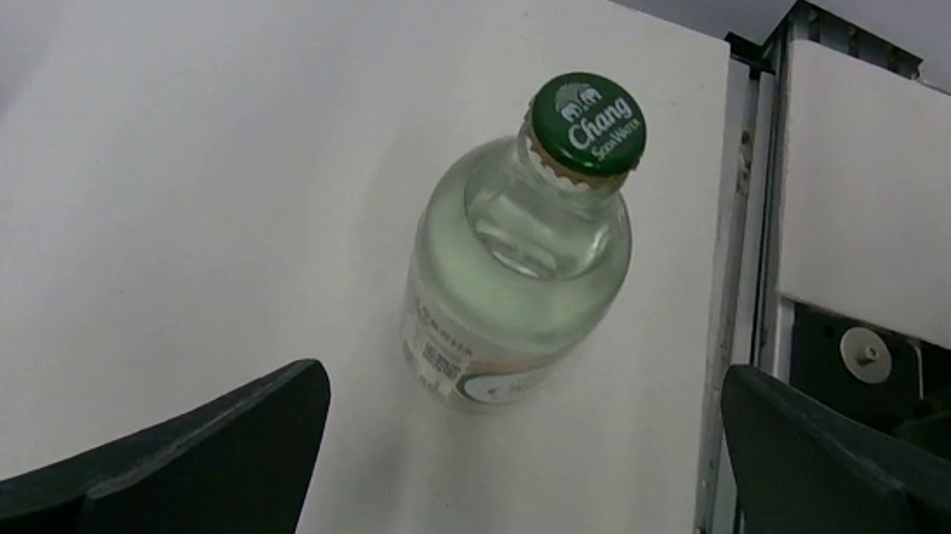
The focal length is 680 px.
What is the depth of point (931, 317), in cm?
36.9
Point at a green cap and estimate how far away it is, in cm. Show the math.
Location: (585, 119)
Endpoints: (536, 98), (642, 150)
Span in pixels = √((642 - 536)² + (150 - 98)²) = 118 px
Actual span ≈ 2.6 cm
Distance = focal length × actual span / span in pixels = 680 × 2.6 / 118 = 15.0 cm
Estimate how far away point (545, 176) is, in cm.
15.5
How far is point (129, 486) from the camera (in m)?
0.08
